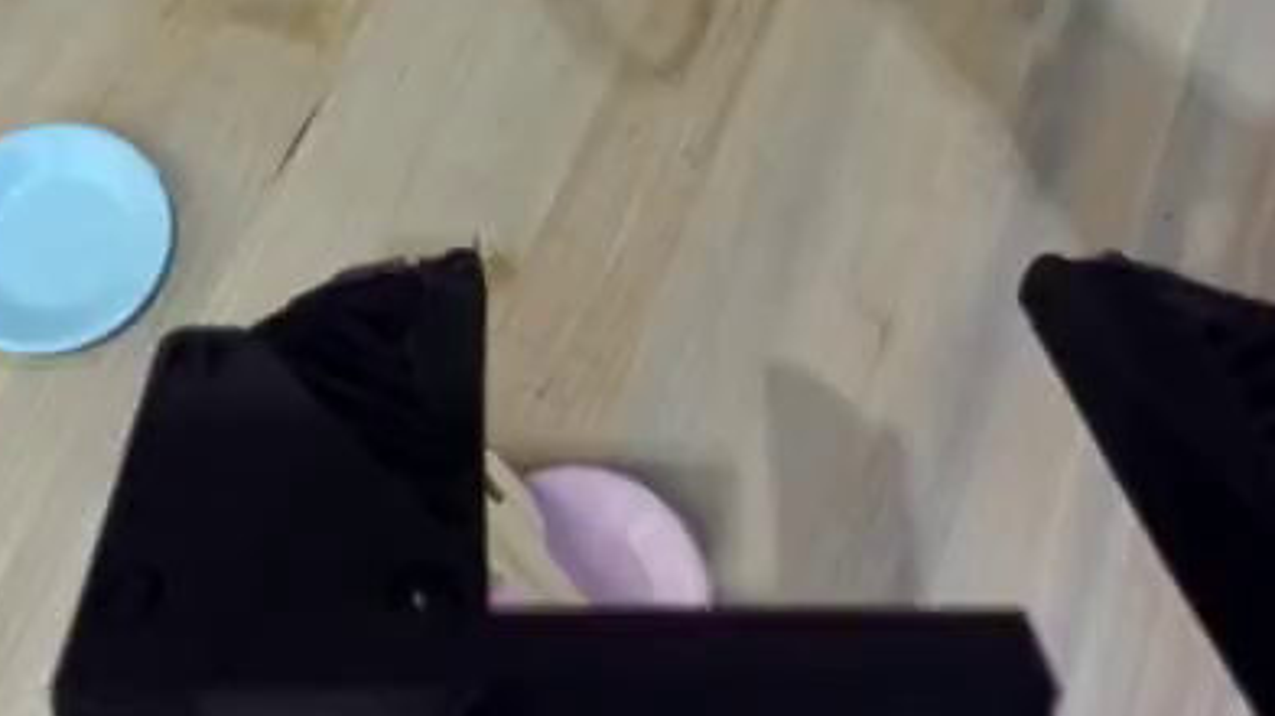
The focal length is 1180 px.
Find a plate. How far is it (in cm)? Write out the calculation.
Pixel: (53, 213)
Endpoints: (48, 125), (48, 353)
Apparent size = 353 - 125 = 228 px
Physical size ~ 7.8 cm
Depth = focal length * physical size / apparent size = 1180 * 7.8 / 228 = 40.4 cm
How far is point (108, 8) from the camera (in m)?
0.431
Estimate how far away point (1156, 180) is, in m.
0.419
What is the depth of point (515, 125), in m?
0.420
